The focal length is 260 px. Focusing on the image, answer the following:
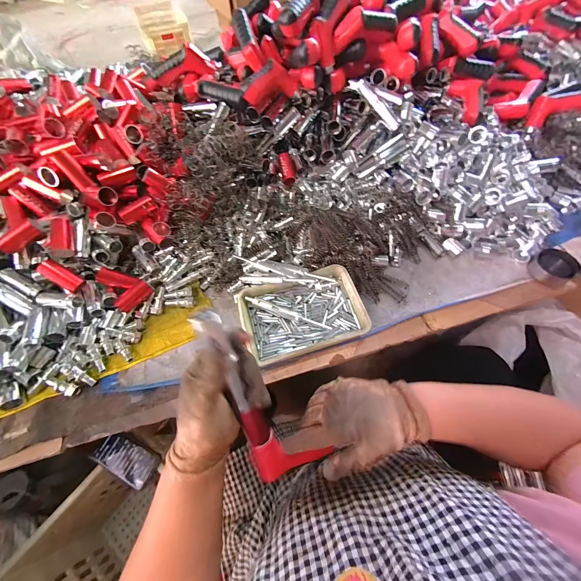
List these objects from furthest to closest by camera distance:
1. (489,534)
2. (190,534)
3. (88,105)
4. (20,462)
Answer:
1. (88,105)
2. (20,462)
3. (190,534)
4. (489,534)

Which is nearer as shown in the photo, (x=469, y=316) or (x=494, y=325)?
(x=469, y=316)

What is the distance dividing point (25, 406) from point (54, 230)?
289mm

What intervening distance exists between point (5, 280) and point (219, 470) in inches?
18.53

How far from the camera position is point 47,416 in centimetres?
40.6

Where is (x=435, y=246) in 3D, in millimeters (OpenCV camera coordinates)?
(296, -89, 525)

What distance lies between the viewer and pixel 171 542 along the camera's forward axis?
0.25m

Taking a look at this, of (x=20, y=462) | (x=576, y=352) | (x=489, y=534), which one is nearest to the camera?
(x=489, y=534)

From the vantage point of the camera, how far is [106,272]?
0.46 metres

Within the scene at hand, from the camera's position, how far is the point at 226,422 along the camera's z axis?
259mm

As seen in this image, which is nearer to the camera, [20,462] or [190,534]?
[190,534]

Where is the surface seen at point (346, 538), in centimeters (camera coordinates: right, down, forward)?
(4.8, 21.5, 22.4)

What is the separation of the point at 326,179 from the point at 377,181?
0.358 ft

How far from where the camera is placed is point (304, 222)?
50.3 centimetres

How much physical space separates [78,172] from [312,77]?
0.48m

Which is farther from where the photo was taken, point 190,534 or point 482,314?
point 482,314

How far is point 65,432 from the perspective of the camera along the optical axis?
1.300 ft

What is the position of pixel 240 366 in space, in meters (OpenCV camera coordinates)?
(-0.052, 0.080, 0.272)

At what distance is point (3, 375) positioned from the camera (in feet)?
1.33

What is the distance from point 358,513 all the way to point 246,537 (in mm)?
281

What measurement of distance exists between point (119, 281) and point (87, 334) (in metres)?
0.10

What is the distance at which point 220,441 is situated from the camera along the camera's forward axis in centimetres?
25.8

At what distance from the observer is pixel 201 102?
0.59 m
